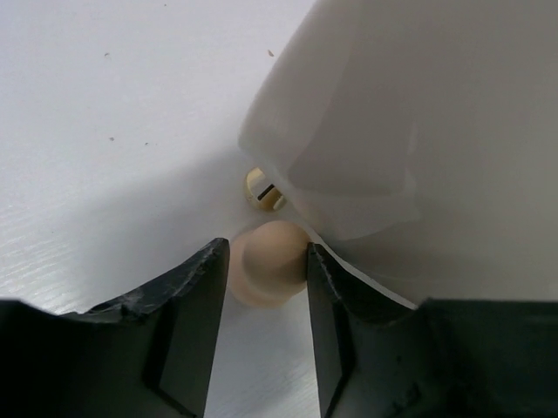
**Question:** Report the depth value at the peach sponge at column 268, row 261. Use centimeters. Roughly is fine. Return JSON.
**Answer:** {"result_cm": 15}

**Question:** Report the depth value at the spot at column 50, row 199. Use centimeters. Roughly is fine. Return JSON.
**Answer:** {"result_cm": 15}

**Question:** Report the depth value at the spot at column 336, row 263. Use centimeters. Roughly is fine. Return JSON.
**Answer:** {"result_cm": 12}

**Question:** Report the depth value at the spot at column 285, row 286. Use centimeters. Roughly is fine. Return JSON.
**Answer:** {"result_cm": 15}

**Question:** Report the depth value at the spot at column 231, row 132. Use centimeters. Roughly is fine. Return JSON.
**Answer:** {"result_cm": 19}

